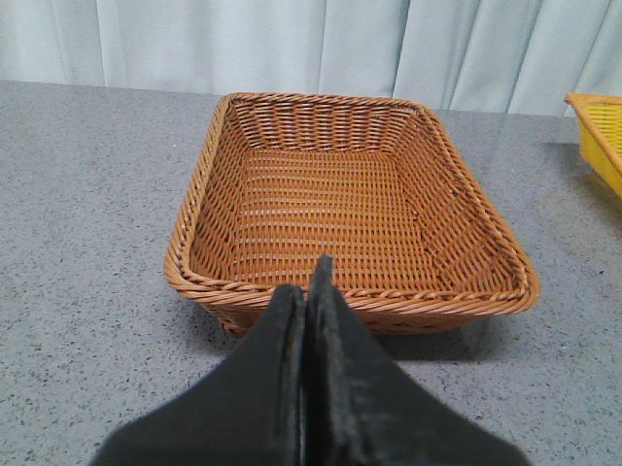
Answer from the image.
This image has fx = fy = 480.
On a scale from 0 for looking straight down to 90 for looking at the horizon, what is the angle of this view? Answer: 54 degrees
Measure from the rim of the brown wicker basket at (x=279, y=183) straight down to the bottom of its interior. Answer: 0.058 m
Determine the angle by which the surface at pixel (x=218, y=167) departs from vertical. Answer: 21 degrees
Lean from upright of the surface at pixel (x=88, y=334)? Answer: 90 degrees
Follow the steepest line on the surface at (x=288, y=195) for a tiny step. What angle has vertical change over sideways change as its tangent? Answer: 1 degree
